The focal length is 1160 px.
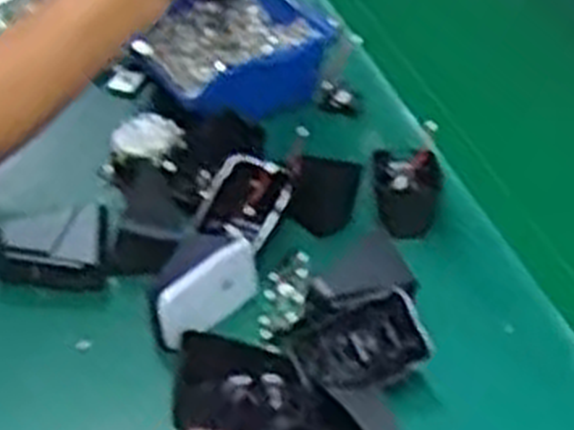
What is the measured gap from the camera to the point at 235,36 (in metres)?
0.823

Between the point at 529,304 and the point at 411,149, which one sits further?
the point at 411,149

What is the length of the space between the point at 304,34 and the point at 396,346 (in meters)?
0.252

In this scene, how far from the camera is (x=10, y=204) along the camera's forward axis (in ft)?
2.316

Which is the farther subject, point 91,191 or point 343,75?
point 343,75

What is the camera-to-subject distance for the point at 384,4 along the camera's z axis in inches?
35.71

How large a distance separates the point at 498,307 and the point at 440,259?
0.167ft

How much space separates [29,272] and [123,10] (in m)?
0.166

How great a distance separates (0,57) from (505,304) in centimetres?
32.5

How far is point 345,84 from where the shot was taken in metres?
0.819

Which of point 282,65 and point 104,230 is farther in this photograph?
point 282,65

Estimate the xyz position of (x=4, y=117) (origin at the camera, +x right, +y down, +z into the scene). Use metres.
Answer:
(-0.166, -0.058, 0.680)

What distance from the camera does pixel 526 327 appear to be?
67.0 centimetres

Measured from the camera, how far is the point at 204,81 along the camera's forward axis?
30.33 inches

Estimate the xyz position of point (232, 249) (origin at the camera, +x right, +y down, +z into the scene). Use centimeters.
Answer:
(-3.1, 2.0, 65.8)

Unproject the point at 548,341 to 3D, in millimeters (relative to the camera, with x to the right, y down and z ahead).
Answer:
(148, 72, 661)

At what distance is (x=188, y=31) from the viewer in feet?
2.632

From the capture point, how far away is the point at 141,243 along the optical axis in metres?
0.699

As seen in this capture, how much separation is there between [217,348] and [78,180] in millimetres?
171

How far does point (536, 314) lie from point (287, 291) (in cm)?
14.6

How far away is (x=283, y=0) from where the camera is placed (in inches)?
33.04
